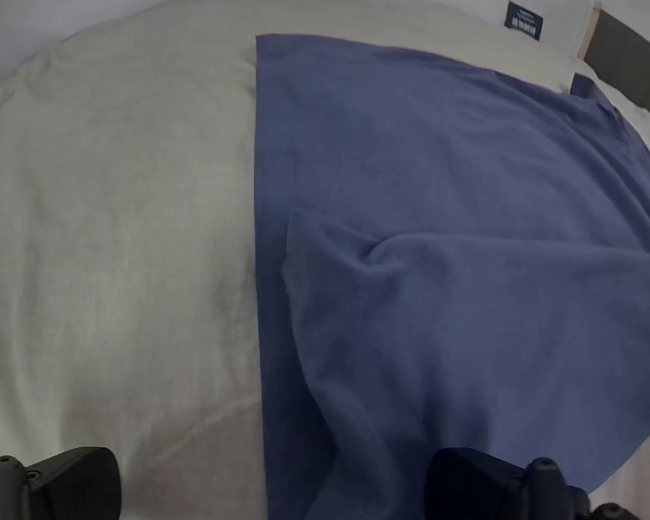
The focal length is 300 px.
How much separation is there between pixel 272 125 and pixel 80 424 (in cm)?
14.8

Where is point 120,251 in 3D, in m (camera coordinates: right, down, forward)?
(-0.074, -0.006, 0.093)

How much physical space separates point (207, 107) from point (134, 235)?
3.31 inches

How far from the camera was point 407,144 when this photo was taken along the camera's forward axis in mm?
136

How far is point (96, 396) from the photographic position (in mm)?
69

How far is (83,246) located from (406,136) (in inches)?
5.98

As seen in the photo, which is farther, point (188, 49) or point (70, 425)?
point (188, 49)

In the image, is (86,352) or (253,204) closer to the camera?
(86,352)

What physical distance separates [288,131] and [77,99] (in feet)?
0.576

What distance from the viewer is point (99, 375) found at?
72 mm

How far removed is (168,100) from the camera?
0.144 metres

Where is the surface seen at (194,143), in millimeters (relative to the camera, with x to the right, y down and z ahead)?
(-57, -55, 123)

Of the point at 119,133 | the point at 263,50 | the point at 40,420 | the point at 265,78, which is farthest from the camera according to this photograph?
the point at 263,50

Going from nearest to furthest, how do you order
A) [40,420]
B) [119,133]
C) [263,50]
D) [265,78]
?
[40,420] < [119,133] < [265,78] < [263,50]

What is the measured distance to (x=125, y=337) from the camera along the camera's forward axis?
0.078 meters

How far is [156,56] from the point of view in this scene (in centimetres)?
18.4

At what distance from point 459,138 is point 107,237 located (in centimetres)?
17.5

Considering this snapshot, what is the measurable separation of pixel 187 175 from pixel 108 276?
5.2 cm

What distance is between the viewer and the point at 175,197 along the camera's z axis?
0.350 ft

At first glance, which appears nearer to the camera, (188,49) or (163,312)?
(163,312)

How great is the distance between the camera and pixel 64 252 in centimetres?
9.0

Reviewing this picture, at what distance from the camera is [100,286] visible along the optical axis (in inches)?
3.35

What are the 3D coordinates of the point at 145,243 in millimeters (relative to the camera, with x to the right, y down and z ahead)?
(-64, -8, 95)
